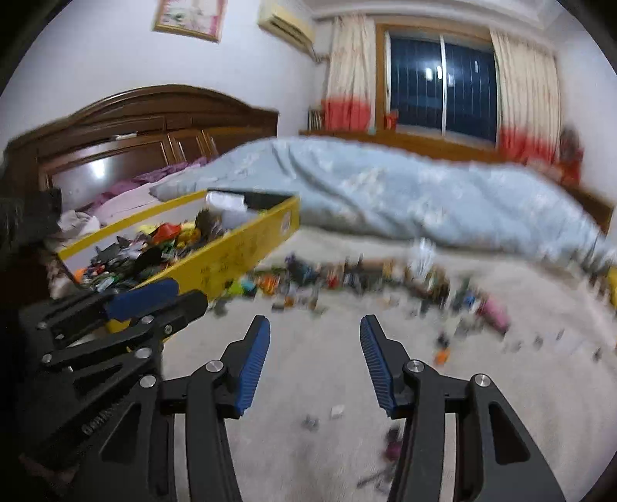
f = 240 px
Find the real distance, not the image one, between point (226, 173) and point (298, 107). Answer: 191.9 centimetres
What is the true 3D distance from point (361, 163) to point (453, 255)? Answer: 42.1 centimetres
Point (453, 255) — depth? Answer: 46.8 centimetres
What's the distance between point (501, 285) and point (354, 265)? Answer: 30.1 centimetres
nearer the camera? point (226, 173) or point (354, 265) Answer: Point (354, 265)
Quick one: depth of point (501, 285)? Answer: 34.7 centimetres
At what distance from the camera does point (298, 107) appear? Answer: 219.1 centimetres
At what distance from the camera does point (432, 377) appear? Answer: 6.9 centimetres
